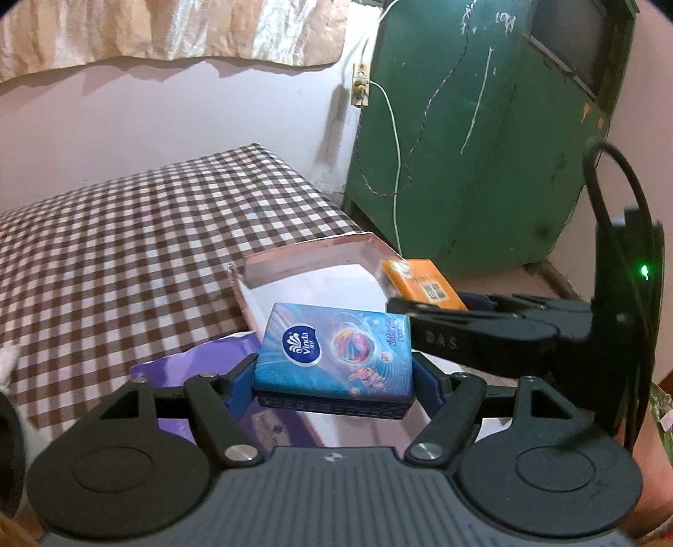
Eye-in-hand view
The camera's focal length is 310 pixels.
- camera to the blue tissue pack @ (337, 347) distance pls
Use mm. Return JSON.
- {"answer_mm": 138}
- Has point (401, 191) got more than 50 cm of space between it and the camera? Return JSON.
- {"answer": true}
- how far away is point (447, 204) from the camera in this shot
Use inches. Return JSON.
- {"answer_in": 32.1}
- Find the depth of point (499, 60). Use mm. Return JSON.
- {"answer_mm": 522}
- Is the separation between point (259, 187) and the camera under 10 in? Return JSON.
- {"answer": false}
